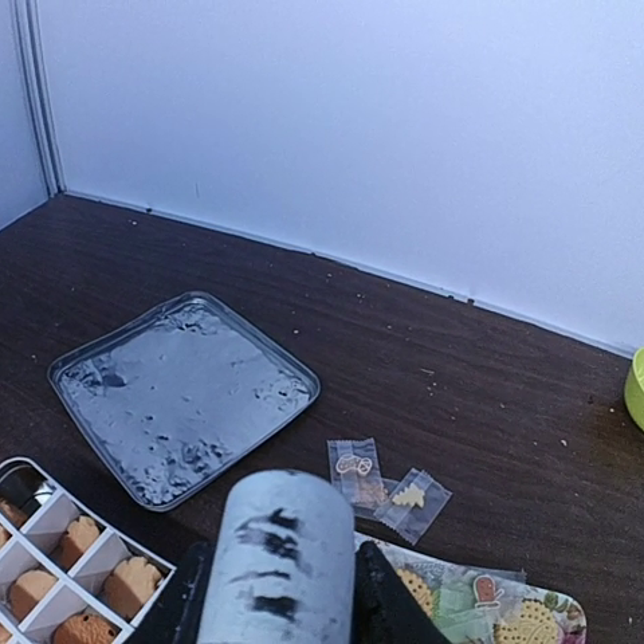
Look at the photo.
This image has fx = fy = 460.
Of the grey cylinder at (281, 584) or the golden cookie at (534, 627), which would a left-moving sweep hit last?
The grey cylinder.
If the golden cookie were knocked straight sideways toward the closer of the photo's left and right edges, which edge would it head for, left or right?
Right.
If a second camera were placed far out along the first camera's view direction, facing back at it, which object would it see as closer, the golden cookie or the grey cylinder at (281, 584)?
The golden cookie.
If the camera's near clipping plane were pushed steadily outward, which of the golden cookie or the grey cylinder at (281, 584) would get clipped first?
The grey cylinder.
